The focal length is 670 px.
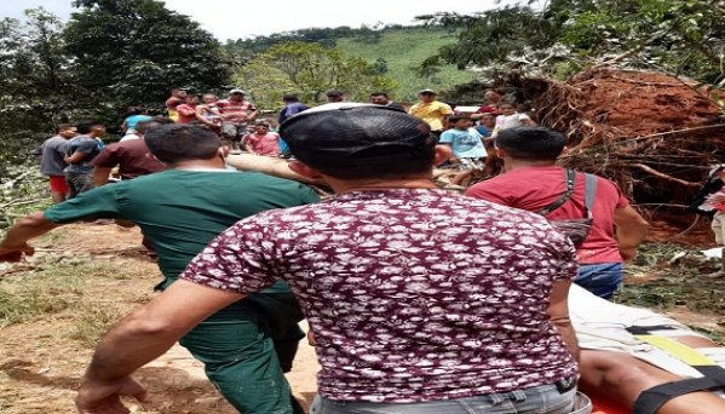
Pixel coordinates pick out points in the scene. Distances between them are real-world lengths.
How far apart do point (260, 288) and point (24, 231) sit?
2048 mm

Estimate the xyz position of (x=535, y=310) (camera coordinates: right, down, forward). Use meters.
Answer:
(0.38, 0.23, 1.47)

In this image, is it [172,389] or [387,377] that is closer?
[387,377]

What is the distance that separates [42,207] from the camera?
953 centimetres

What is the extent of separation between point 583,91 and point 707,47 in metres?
2.87

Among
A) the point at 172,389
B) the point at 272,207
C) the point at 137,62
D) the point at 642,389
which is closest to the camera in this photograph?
the point at 642,389

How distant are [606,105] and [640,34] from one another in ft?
9.31

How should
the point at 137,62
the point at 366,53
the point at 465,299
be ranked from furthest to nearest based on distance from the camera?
the point at 366,53 → the point at 137,62 → the point at 465,299

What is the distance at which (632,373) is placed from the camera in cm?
242

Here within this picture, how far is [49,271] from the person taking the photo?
247 inches

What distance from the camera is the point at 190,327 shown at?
4.81 ft

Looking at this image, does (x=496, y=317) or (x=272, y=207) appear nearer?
(x=496, y=317)

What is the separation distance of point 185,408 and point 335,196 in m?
2.54

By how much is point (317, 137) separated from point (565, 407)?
852mm

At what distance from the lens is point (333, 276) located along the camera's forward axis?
1.36m

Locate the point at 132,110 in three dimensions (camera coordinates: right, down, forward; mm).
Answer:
(-4326, -1808, 12493)

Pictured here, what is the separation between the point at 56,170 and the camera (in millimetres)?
9466

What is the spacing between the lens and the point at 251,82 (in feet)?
93.4

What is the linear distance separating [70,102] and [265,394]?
74.6ft

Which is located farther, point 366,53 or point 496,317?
point 366,53

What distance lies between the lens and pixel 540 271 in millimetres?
1446

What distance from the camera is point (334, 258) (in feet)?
4.43

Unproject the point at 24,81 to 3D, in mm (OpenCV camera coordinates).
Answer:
(-11428, -4238, 22415)
